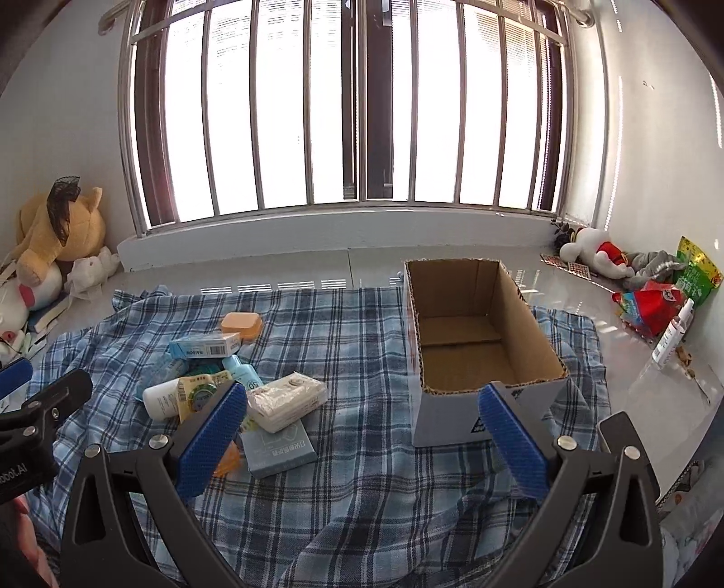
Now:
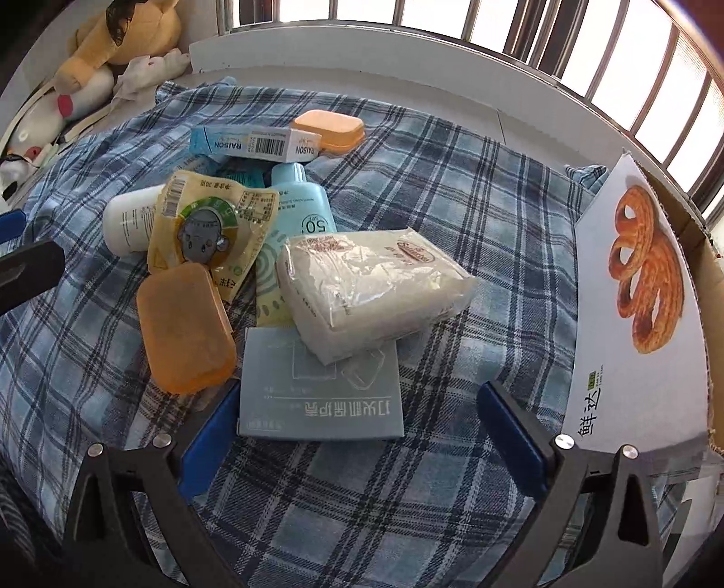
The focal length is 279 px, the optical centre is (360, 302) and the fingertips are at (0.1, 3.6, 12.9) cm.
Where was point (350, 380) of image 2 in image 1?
[286, 438]
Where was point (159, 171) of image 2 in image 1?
[156, 371]
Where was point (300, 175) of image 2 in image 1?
[237, 361]
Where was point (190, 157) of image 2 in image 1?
[172, 360]
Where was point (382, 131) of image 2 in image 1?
[271, 315]
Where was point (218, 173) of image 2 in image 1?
[190, 366]
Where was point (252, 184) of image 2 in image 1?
[214, 370]
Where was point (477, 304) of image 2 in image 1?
[340, 393]
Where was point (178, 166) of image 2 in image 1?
[168, 367]
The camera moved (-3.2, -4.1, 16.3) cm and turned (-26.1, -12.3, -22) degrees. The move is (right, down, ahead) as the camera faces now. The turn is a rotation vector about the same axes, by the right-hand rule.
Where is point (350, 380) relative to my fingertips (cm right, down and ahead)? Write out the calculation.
Match in image 1: (286, 438)
Lens distortion: too large to triangulate
Depth: about 10.1 cm
Right of the camera = (x - centre x) * depth / focal length = (350 - 360) * 10.1 / 279 = -0.4 cm
Down from the camera = (y - centre y) * depth / focal length = (380 - 302) * 10.1 / 279 = 2.8 cm
From the fingertips = (right, down, depth) - fingertips = (-0.4, 2.8, 10.1) - (0.1, 3.6, 12.9) = (-0.5, -0.8, -2.8) cm
Is that point where the fingertips would close? maybe
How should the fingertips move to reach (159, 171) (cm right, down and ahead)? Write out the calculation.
Match in image 1: (156, 371)
Lens distortion: too large to triangulate
Depth: about 15.1 cm
Right of the camera: about -15.1 cm
Down from the camera: about -9.8 cm
From the fingertips = (right, down, depth) - fingertips = (-15.1, -9.8, 15.1) - (0.1, 3.6, 12.9) = (-15.2, -13.4, 2.2) cm
Is that point where the fingertips would close? no
